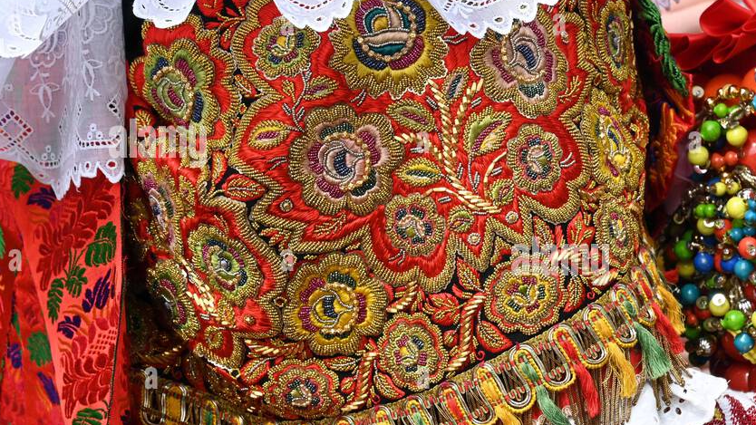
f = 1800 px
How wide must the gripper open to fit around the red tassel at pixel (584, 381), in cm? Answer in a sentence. To fit around the red tassel at pixel (584, 381), the fingers should spread 1.0 cm.
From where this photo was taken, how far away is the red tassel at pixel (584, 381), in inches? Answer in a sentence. The camera sees the red tassel at pixel (584, 381) at a depth of 41.8 in.
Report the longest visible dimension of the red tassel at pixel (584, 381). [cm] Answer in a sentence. In real life, the red tassel at pixel (584, 381) is about 5.0 cm long.
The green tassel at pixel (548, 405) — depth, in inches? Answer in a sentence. The camera sees the green tassel at pixel (548, 405) at a depth of 41.6 in.
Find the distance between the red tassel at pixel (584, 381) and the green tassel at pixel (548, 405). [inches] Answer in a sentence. The actual distance between the red tassel at pixel (584, 381) and the green tassel at pixel (548, 405) is close to 1.0 in.
